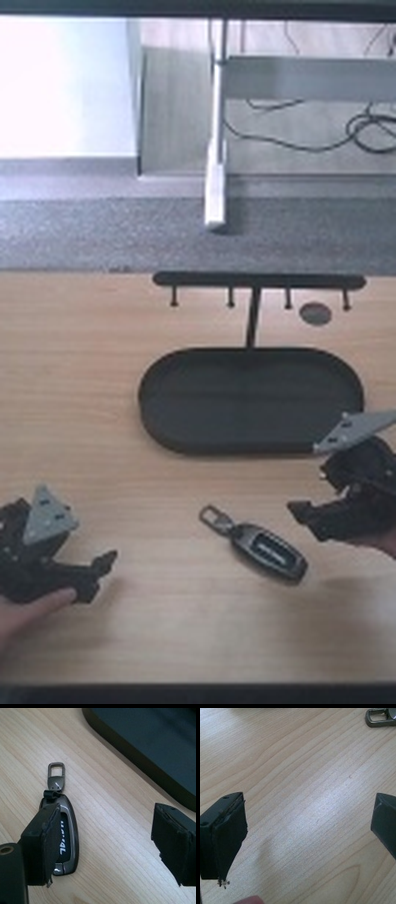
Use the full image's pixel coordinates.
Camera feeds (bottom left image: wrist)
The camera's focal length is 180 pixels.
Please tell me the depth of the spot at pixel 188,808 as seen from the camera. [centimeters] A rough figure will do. approximately 23cm
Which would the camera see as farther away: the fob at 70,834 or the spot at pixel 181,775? the spot at pixel 181,775
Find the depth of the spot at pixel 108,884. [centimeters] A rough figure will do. approximately 19cm
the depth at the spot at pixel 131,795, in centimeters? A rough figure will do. approximately 23cm
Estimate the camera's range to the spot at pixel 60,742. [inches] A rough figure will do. approximately 10in
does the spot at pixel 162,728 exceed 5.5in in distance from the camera yes
